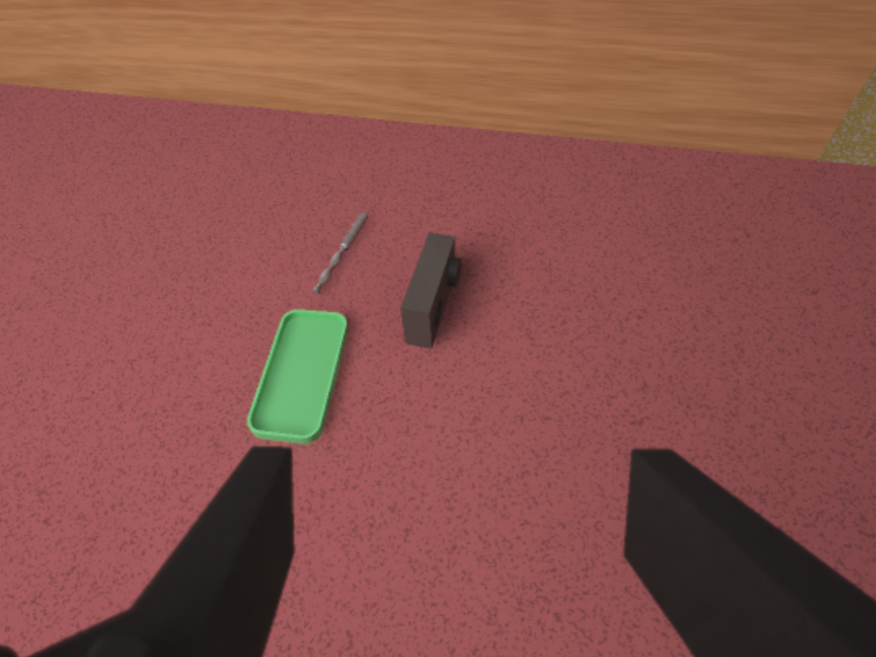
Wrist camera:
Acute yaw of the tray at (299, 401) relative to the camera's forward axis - 9°
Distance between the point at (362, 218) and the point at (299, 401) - 20.5 cm
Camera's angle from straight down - 35°
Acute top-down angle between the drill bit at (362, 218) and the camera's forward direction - 23°
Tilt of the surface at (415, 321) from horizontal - 90°
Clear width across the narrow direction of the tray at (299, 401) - 5.4 cm
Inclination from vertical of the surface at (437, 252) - 90°
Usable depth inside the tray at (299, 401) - 0.8 cm
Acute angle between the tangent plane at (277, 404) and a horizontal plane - 0°
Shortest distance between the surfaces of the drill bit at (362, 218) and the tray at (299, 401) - 2.4 cm
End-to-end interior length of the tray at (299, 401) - 11.4 cm
